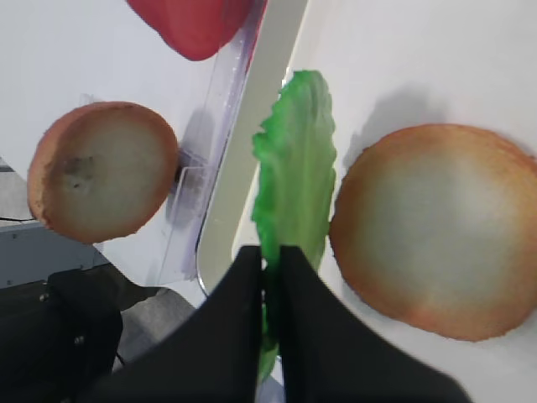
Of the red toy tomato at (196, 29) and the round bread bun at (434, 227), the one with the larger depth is the red toy tomato.
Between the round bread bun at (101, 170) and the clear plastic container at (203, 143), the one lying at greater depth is the clear plastic container.
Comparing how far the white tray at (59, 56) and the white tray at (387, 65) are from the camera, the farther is the white tray at (59, 56).
